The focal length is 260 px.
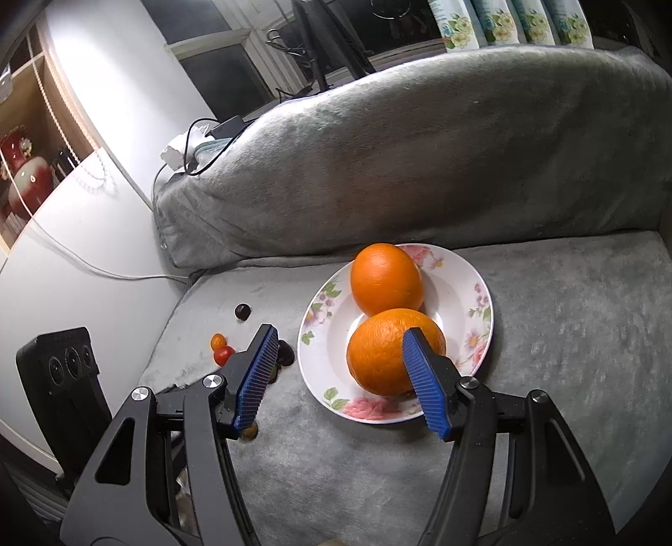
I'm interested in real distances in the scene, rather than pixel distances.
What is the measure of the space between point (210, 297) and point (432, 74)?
476 mm

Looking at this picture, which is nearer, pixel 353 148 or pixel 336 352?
pixel 353 148

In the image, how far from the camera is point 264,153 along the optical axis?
250mm

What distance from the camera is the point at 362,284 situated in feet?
0.72

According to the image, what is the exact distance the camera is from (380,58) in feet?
2.32

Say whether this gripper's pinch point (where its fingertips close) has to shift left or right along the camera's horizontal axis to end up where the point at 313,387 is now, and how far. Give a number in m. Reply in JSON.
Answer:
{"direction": "left", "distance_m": 0.022}

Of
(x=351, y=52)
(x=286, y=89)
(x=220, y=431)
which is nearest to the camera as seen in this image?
(x=220, y=431)

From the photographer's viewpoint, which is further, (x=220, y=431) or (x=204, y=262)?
(x=204, y=262)

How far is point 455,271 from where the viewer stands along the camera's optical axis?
22.2 centimetres

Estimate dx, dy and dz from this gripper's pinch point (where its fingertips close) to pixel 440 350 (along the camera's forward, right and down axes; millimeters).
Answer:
(25, 67, 20)

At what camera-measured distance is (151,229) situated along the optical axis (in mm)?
454

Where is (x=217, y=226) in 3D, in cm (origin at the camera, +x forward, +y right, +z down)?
(38.7, -19.6, -6.3)

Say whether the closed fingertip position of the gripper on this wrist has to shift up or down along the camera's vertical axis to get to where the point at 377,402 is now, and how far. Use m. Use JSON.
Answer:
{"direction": "down", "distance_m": 0.070}

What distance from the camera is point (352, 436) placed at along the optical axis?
0.18 meters

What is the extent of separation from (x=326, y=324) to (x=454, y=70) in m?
0.26

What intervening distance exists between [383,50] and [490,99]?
0.87 meters

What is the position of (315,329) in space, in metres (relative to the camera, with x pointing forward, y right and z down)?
(0.254, -0.022, 0.065)

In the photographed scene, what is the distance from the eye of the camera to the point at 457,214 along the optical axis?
0.783ft

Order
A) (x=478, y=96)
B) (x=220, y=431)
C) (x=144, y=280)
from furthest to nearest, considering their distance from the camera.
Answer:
(x=144, y=280), (x=478, y=96), (x=220, y=431)

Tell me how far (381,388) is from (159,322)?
0.51 metres

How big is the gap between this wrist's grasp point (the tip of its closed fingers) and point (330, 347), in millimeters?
123

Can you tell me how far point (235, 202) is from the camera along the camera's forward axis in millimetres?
317

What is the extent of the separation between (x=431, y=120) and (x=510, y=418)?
207 millimetres

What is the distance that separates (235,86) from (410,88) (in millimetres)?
900

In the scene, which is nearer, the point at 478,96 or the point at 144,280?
the point at 478,96

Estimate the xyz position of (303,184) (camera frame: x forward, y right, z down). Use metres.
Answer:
(0.259, -0.036, -0.084)

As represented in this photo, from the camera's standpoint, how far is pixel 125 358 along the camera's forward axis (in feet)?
1.20
